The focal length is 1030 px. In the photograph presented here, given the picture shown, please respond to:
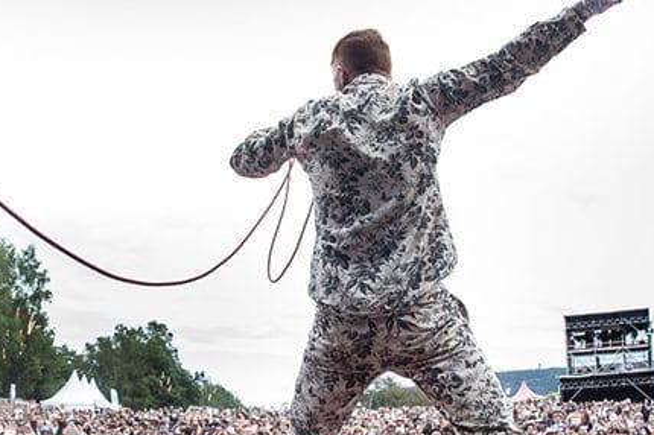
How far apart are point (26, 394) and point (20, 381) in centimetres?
183

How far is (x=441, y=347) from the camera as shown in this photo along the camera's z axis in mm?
3565

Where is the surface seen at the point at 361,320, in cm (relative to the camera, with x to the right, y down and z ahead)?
(12, 35, 354)

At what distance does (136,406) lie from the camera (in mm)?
17133

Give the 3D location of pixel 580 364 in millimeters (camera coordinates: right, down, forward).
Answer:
(3928, 2271, 15757)

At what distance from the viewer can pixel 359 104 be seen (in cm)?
357

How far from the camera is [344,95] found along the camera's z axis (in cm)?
361

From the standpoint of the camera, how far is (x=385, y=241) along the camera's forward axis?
3579mm

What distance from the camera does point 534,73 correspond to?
11.2 feet

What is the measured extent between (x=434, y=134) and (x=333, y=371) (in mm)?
906

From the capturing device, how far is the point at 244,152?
151 inches

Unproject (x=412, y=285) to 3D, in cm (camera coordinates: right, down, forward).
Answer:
(30, 23, 353)

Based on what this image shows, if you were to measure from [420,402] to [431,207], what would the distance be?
106 ft

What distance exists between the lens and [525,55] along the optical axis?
3.37 meters

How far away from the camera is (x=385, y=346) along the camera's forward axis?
3556 millimetres
